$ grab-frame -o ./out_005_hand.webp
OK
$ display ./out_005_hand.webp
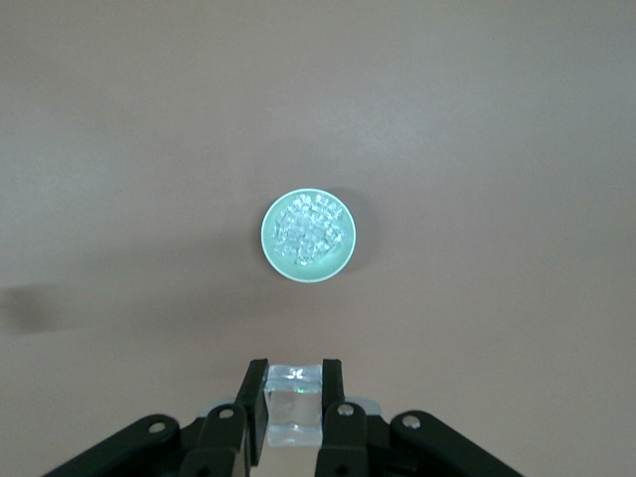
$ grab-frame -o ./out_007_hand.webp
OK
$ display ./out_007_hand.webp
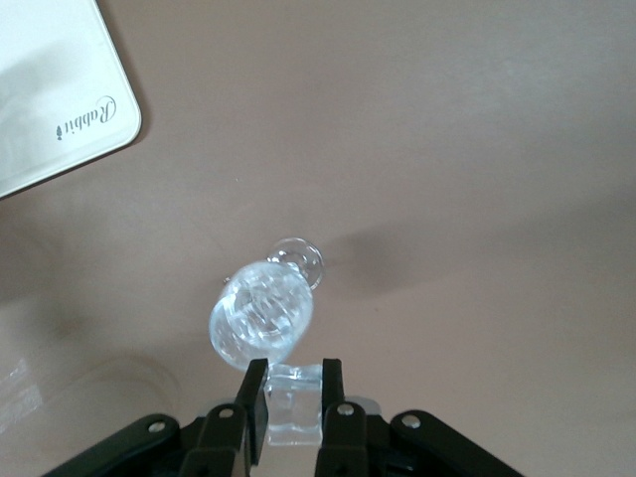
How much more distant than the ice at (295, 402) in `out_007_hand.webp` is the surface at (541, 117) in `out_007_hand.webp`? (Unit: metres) 0.244 metres
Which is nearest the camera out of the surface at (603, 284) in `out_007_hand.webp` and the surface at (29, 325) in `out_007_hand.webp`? The surface at (603, 284) in `out_007_hand.webp`
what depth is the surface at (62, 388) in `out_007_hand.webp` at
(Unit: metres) 0.526 metres
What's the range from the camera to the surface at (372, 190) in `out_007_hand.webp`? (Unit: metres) 0.442 metres
